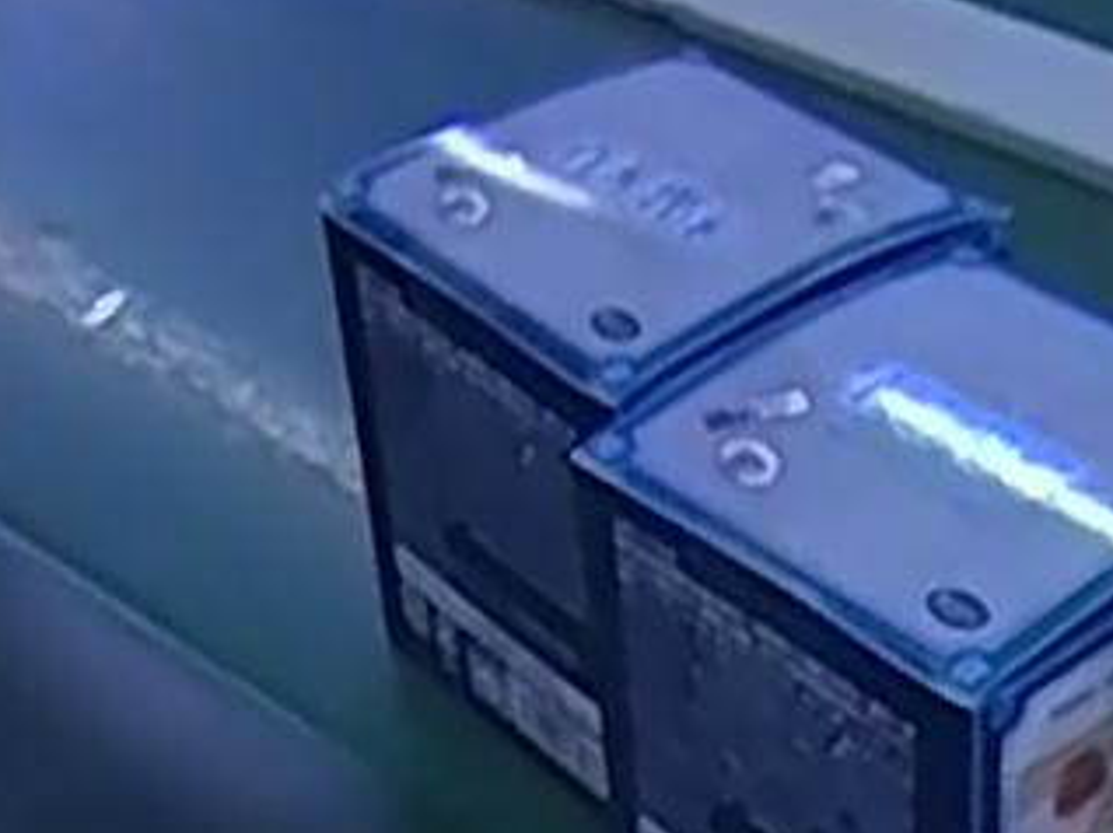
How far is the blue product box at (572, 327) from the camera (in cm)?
45.4
